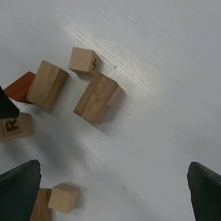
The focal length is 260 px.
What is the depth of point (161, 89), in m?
0.350
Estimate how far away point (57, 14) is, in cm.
37.8
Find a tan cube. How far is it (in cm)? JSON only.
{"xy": [64, 197], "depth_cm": 34.4}
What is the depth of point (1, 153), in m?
0.394
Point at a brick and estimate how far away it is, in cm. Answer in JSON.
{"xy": [97, 99], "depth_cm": 32.0}
